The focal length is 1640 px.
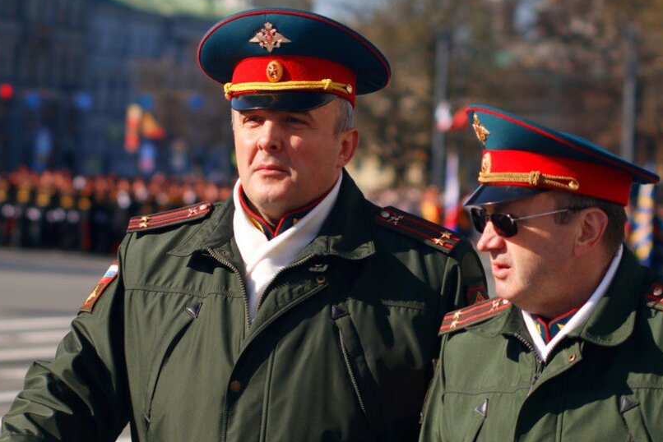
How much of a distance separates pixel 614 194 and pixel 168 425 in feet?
3.50

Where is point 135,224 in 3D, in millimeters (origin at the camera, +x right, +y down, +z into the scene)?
(-463, 9, 3885)

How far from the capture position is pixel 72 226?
3653cm

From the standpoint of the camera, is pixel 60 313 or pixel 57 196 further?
pixel 57 196

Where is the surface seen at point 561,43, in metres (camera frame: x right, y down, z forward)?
(8.56, -6.60, 60.95)

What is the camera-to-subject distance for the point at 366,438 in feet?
11.3

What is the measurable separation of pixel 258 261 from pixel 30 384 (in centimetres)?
58

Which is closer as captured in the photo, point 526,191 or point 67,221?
point 526,191

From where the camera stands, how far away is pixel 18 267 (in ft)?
98.7

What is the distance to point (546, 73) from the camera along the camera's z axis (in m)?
63.4

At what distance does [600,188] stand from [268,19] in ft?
2.86

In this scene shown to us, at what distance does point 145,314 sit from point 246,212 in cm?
32

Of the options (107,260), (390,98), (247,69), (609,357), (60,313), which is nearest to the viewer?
(609,357)

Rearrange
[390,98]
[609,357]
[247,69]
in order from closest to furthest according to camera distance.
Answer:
1. [609,357]
2. [247,69]
3. [390,98]

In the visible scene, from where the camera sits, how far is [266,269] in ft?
11.8

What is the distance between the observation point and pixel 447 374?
331 centimetres

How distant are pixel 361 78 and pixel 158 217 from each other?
59 cm

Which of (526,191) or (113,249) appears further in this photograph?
(113,249)

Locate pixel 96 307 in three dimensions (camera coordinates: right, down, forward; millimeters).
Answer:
(-533, 197, 3732)

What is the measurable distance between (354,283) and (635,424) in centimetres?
78

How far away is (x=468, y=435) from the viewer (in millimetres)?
3217

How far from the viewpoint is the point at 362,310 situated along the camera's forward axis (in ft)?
11.6

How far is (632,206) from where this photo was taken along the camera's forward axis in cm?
3385
